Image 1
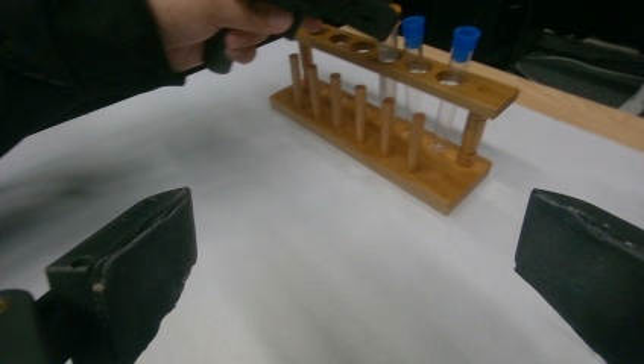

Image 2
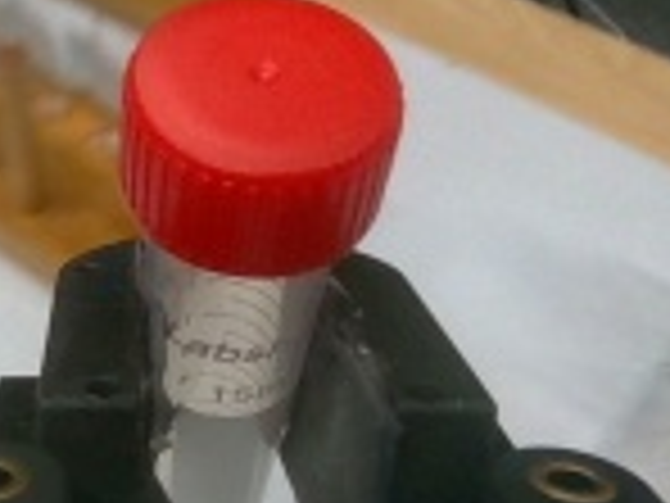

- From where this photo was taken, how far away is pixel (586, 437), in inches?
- 11.2 inches or so.
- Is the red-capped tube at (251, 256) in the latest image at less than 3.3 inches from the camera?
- Yes
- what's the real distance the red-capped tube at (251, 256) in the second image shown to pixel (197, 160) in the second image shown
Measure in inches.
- Just about 0.4 inches.
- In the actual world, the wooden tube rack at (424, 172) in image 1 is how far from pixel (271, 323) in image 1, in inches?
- That's roughly 6.8 inches.
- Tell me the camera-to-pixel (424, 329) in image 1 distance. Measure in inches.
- Depth: 8.1 inches.
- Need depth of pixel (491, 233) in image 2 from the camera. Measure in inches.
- The camera is 13.2 inches from pixel (491, 233) in image 2.
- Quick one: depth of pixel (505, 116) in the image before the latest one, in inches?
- About 13.9 inches.
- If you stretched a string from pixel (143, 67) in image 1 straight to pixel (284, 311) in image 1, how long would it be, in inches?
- 7.8 inches
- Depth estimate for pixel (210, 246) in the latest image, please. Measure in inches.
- 2.6 inches from the camera.
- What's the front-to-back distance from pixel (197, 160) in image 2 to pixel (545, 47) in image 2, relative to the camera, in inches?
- 15.6 inches behind.
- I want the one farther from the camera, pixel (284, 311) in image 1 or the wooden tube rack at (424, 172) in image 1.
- That's the wooden tube rack at (424, 172) in image 1.
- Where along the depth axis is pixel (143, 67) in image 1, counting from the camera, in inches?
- It's about 9.2 inches away.
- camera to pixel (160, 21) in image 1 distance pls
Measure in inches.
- Estimated at 8.8 inches.
